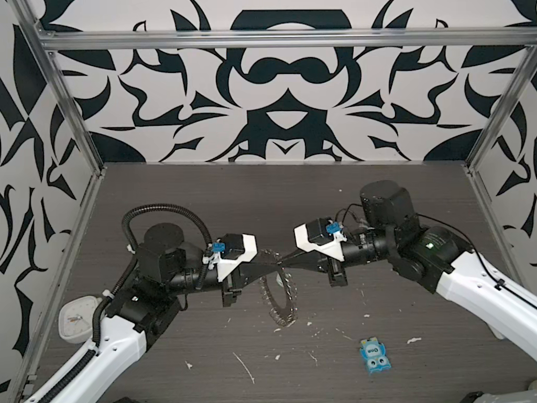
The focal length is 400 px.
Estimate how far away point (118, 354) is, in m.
0.51
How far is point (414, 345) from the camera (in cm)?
88.1
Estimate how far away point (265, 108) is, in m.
1.11
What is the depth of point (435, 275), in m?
0.53
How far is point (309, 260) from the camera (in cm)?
62.0
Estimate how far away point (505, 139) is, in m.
1.13
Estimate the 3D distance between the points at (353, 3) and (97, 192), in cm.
87.8
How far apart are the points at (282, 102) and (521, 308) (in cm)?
79.7
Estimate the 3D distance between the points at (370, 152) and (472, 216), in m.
0.35
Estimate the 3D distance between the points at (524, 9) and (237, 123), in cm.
75.2
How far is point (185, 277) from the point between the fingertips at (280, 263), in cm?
15.5
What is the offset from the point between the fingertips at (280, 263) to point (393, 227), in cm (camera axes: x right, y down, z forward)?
16.1, -6.6, -9.0
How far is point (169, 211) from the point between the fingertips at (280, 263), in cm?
22.5
